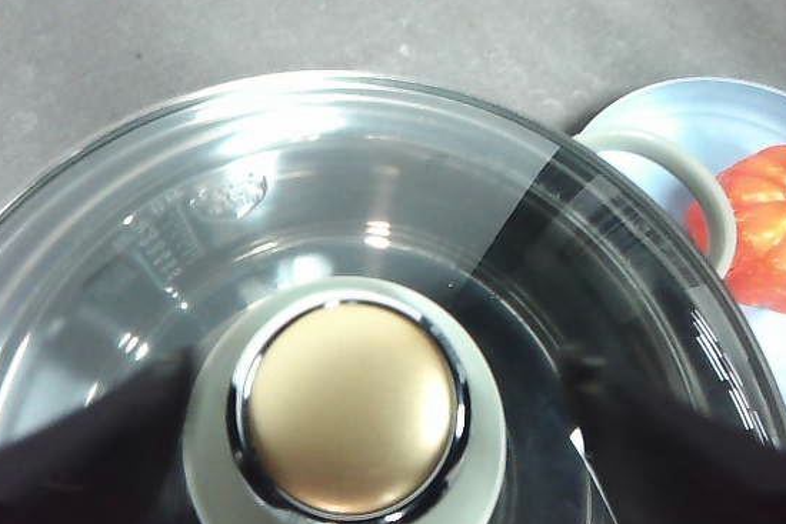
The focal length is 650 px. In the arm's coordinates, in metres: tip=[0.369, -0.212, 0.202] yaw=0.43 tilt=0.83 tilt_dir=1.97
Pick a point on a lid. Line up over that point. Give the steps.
Lid: pixel (256, 197)
Going straight down, the gripper lands at: (379, 364)
Gap right in the picture ≈ -0.039 m
Gap up in the picture ≈ 0.073 m
Picture right, in the arm's axes = (cos(yaw), sin(yaw)) = (cos(0.43), sin(0.43)) = (0.909, 0.417)
Picture up, in the arm's axes = (-sin(yaw), cos(yaw)) = (-0.417, 0.909)
Move = gap right × picture right + gap up × picture up = -0.039 × (0.909, 0.417) + 0.073 × (-0.417, 0.909) = (-0.066, 0.050) m
New position = tip + move = (0.369, -0.212) + (-0.066, 0.050) = (0.303, -0.162) m
Distance to move = √((-0.066)² + 0.050²) = 0.083 m
Lined up already (within 0.02 m)? 0.083 ≥ 0.02, so no
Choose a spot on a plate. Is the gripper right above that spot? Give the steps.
Plate: pixel (722, 119)
Going straight down, the gripper lands at: (379, 364)
Gap right in the picture ≈ 0.206 m
Gap up in the picture ≈ 0.194 m
Picture right, in the arm's axes = (cos(yaw), sin(yaw)) = (cos(0.43), sin(0.43)) = (0.909, 0.417)
Picture up, in the arm's axes = (-sin(yaw), cos(yaw)) = (-0.417, 0.909)
Move = gap right × picture right + gap up × picture up = 0.206 × (0.909, 0.417) + 0.194 × (-0.417, 0.909) = (0.106, 0.262) m
New position = tip + move = (0.369, -0.212) + (0.106, 0.262) = (0.475, 0.050) m
Distance to move = √(0.106² + 0.262²) = 0.283 m
Lined up (within 0.02 m)? 0.283 ≥ 0.02, so no
